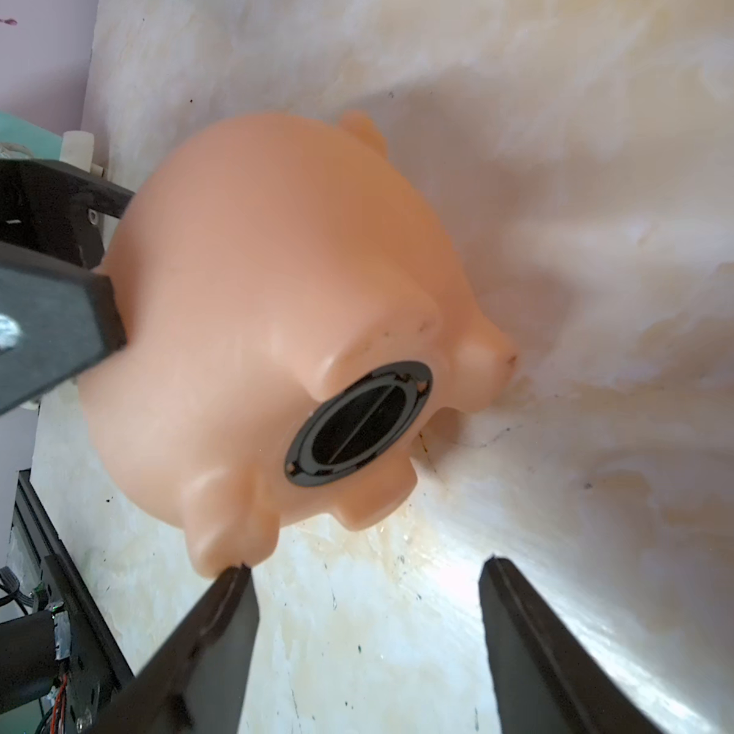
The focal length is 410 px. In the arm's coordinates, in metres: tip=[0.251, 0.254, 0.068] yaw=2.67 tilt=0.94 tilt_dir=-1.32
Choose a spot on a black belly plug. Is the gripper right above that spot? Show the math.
Black belly plug: pixel (358, 422)
Going straight down, the gripper lands at: (487, 543)
Error right in the image ≈ -0.003 m
Error up in the image ≈ 0.034 m
Image right, in the arm's axes = (cos(yaw), sin(yaw)) = (cos(2.67), sin(2.67)) = (-0.891, 0.454)
Image up, in the arm's axes = (-sin(yaw), cos(yaw)) = (-0.454, -0.891)
Move = error right * image right + error up * image up = -0.003 * (-0.891, 0.454) + 0.034 * (-0.454, -0.891) = (-0.013, -0.032) m
Target = tip + move = (0.251, 0.254) + (-0.013, -0.032) = (0.238, 0.222) m
Length of the move = sqrt((-0.013)^2 + (-0.032)^2) = 0.035 m
Lined up (within 0.02 m)? 0.035 >= 0.02, so no
